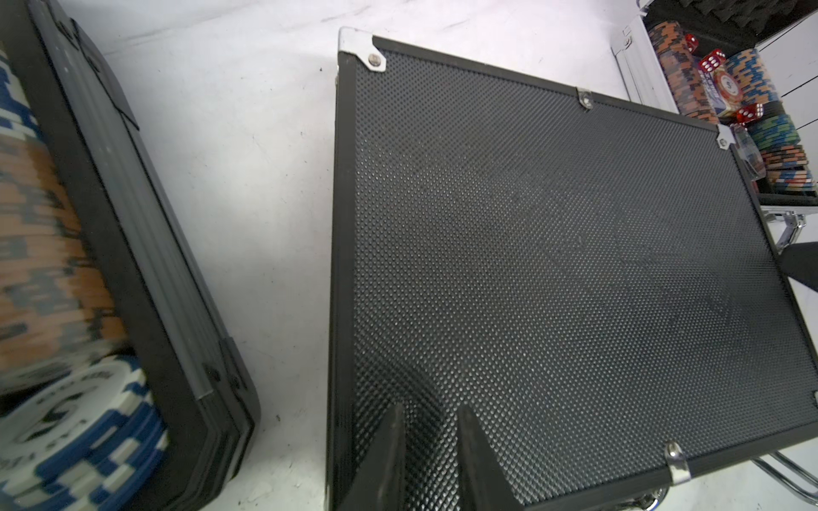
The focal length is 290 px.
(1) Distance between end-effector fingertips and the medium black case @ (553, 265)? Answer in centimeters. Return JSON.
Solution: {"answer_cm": 9.0}
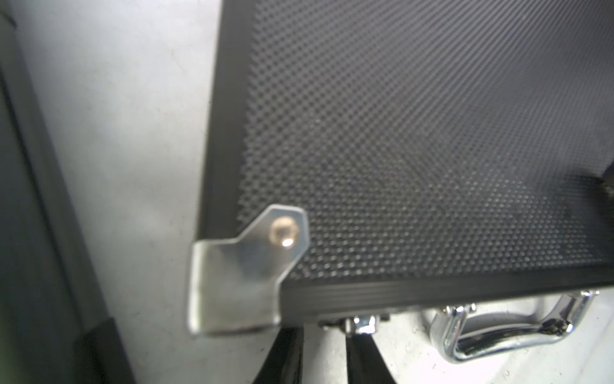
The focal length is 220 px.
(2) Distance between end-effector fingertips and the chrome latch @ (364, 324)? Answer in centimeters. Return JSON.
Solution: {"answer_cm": 2.9}
